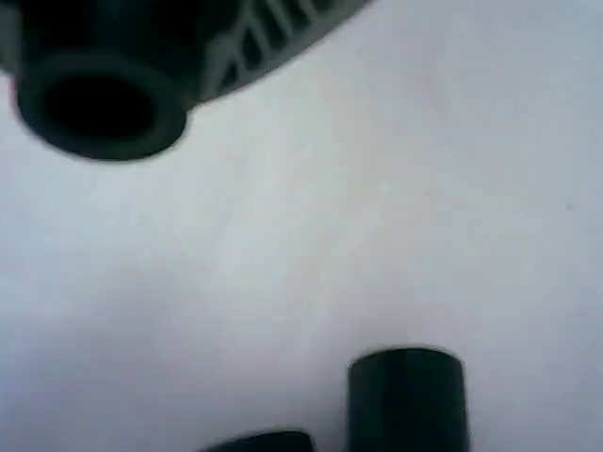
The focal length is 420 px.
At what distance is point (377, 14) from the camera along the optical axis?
14.4 cm

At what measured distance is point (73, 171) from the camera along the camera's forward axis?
0.574ft

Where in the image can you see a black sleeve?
[99,104]

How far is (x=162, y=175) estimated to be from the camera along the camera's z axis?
0.572 ft
